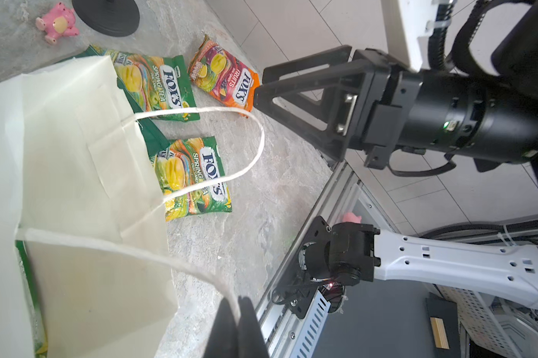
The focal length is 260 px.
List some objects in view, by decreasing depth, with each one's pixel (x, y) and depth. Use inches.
1. orange candy packet: [213, 69], 21.2 in
2. green candy packet: [154, 83], 18.1 in
3. green candy packet: [184, 163], 17.0 in
4. pink pig toy: [60, 21], 16.1 in

